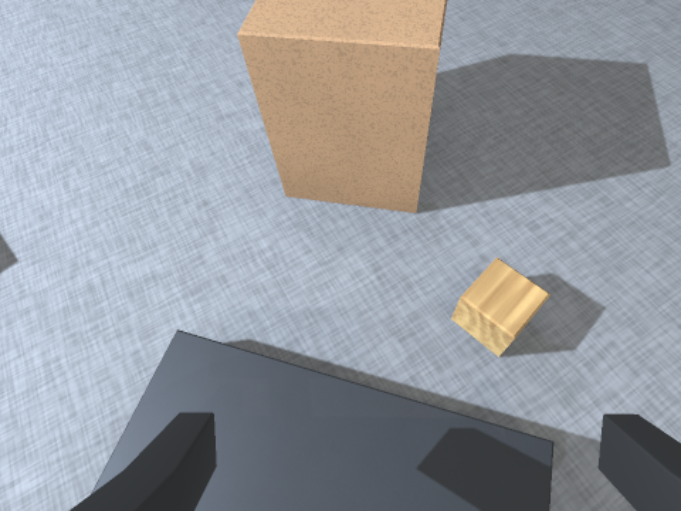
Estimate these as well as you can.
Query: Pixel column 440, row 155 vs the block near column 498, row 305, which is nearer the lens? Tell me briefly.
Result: Should be the block near column 498, row 305.
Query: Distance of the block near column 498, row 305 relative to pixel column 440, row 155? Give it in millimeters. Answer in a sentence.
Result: That's roughly 109 mm.
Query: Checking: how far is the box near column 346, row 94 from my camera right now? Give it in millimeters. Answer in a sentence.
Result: I'd estimate 164 mm.
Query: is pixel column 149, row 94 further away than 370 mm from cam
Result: no
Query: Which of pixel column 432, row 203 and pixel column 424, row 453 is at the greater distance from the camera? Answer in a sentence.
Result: Pixel column 432, row 203 is further.
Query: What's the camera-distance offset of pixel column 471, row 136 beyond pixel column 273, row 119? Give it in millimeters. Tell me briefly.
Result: Around 62 mm, I think.
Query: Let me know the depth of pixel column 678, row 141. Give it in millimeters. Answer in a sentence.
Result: It's roughly 234 mm from the lens.
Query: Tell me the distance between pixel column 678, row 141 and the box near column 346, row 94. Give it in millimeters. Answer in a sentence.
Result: I'd say 204 mm.
